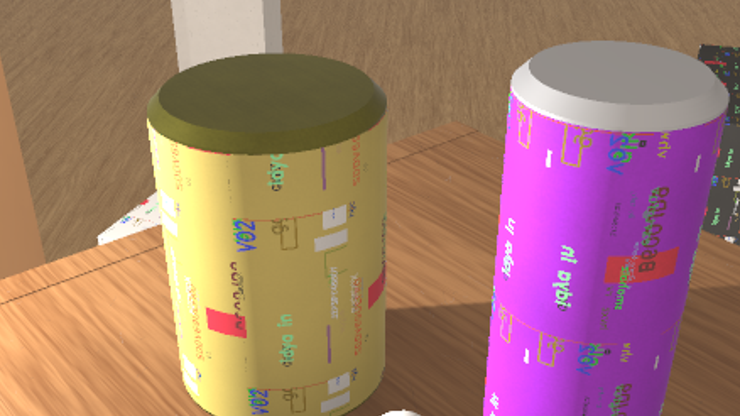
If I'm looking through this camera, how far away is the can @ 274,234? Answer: 27.6 cm
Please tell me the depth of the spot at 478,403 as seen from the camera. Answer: 33.1 cm
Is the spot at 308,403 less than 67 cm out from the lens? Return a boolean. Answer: True
